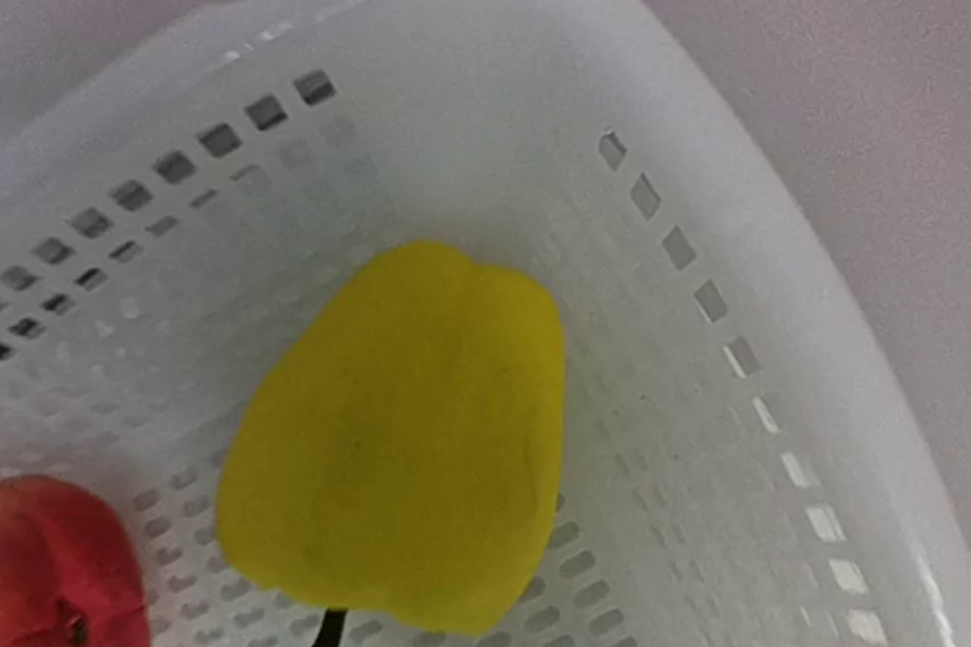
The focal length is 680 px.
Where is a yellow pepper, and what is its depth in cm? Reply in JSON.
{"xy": [398, 442], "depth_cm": 13.4}
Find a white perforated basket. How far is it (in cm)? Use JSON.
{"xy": [754, 386], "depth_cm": 10.4}
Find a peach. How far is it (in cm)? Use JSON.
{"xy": [16, 610], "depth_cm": 13.4}
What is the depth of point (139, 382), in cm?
18.1
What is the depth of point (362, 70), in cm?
12.0
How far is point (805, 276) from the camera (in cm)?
9.0
